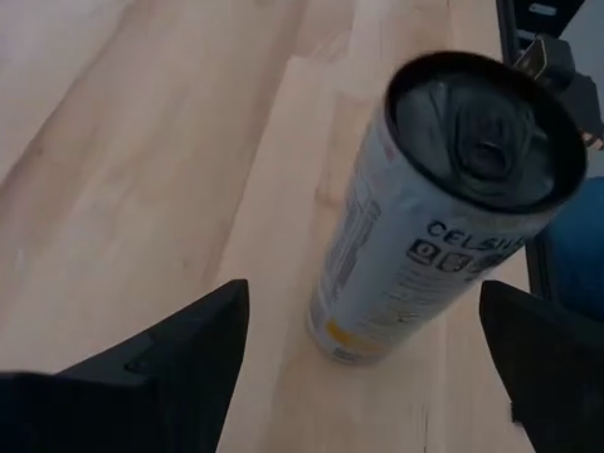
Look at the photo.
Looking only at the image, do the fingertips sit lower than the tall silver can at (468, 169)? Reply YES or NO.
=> YES.
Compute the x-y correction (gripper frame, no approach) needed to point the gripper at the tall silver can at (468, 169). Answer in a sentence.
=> Move 25 millimeters right and 34 millimeters up.
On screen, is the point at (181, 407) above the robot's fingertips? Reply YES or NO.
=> NO.
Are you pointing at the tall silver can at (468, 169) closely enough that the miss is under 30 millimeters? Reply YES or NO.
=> NO
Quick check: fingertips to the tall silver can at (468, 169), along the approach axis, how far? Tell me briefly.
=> About 12 millimeters, forward only.
